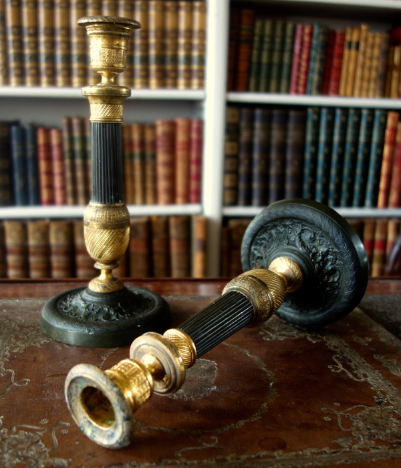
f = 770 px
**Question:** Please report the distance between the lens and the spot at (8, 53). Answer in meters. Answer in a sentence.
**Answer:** From the lens, the spot at (8, 53) is about 1.62 metres away.

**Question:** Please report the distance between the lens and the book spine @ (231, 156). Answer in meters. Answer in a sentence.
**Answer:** From the lens, the book spine @ (231, 156) is about 1.72 metres away.

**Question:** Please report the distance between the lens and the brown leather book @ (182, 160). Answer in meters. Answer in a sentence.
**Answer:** From the lens, the brown leather book @ (182, 160) is about 1.73 metres away.

